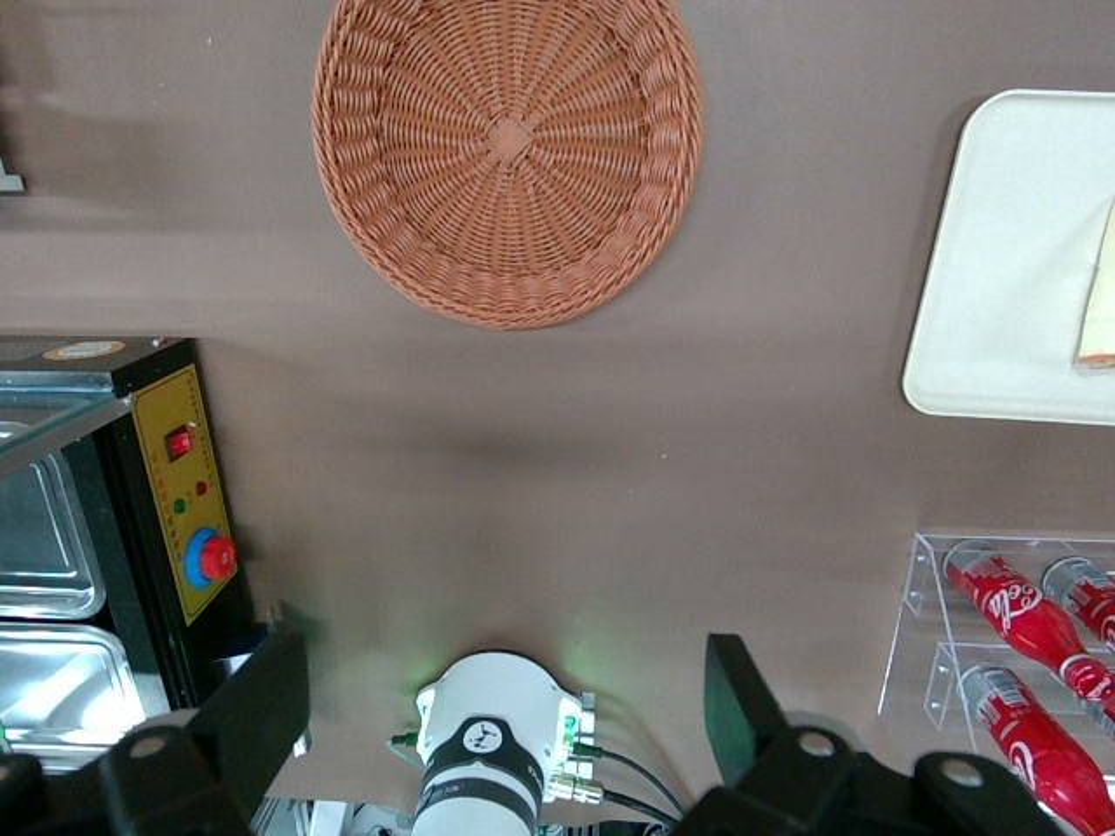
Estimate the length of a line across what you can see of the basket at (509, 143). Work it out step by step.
Physical size ≈ 29.1 cm
Edges: (319, 164), (697, 164)
Size in the image = 697 − 319 = 378 px
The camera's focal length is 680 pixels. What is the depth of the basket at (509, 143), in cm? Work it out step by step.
Distance = focal length × physical size ÷ size in the image = 680 × 29.1 ÷ 378 = 52.3 cm
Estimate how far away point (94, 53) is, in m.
0.555
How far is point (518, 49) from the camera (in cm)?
52.3
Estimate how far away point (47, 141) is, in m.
0.583
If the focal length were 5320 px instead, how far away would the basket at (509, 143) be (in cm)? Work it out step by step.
Distance = focal length × physical size ÷ size in the image = 5320 × 29.1 ÷ 378 = 409.6 cm
